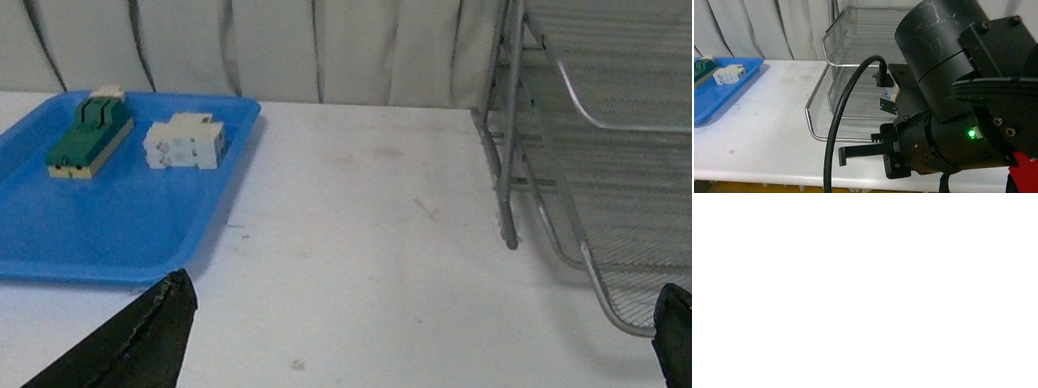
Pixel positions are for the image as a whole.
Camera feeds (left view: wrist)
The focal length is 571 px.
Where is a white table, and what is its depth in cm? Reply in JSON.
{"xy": [365, 237], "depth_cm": 52.2}
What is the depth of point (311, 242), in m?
0.52
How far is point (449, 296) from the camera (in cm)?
46.1
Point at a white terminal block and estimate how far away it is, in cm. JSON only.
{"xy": [182, 141], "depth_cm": 60.3}
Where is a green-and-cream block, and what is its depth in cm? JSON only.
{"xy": [87, 134], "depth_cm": 61.8}
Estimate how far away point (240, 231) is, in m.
0.53
